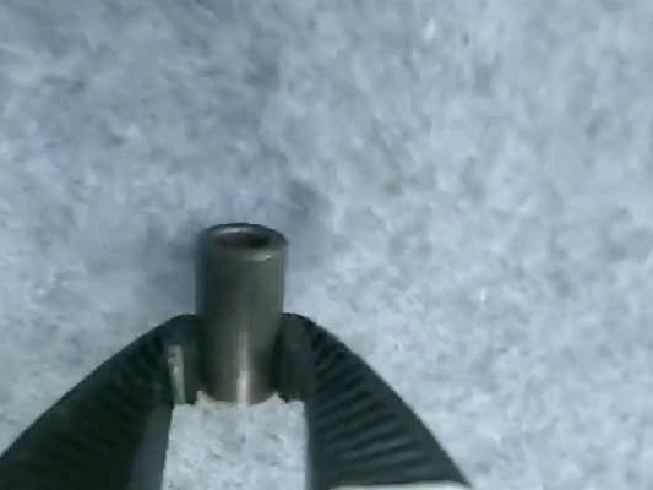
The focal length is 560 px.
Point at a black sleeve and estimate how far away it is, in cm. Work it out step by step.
Position in the image: (239, 277)
Edges: (233, 401), (242, 223)
Size in the image = sqrt((242 - 233)^2 + (401 - 223)^2) = 178 px
True size ≈ 3.6 cm
Distance = focal length * true size / size in the image = 560 * 3.6 / 178 = 11.3 cm
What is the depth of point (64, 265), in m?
0.122
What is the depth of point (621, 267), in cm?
12.9
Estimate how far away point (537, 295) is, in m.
0.130
